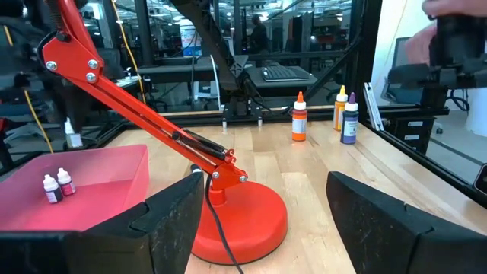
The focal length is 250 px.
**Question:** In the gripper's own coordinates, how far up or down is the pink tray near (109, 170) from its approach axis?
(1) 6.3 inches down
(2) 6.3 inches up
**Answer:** 1

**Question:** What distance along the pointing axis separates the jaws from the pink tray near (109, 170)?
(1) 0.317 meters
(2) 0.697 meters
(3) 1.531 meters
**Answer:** 1

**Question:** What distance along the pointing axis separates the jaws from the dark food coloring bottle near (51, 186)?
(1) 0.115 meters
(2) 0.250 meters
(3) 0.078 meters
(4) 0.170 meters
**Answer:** 2

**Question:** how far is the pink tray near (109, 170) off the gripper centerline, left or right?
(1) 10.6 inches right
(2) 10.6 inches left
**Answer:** 2

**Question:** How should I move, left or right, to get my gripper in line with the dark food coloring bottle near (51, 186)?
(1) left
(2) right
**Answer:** 1

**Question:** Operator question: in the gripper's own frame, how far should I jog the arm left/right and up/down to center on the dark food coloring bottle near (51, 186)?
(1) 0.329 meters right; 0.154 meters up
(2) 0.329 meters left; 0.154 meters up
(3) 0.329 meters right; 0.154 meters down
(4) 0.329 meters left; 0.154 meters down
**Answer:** 4

